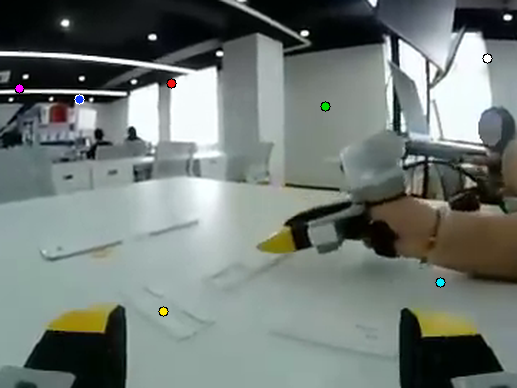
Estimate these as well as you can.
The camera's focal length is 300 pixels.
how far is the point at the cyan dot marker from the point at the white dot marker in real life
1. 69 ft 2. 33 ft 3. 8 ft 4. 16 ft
4
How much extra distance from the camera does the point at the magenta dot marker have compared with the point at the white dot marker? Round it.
4 ft
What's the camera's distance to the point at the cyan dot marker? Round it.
1 ft
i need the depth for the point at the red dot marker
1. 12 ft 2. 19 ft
2
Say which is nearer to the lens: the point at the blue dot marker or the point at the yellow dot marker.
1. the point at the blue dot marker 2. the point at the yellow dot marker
2
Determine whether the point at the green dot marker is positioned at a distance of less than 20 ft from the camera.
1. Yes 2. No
1
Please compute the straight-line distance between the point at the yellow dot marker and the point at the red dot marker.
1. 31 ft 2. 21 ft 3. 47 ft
2
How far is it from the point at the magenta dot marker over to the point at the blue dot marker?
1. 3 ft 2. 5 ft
2
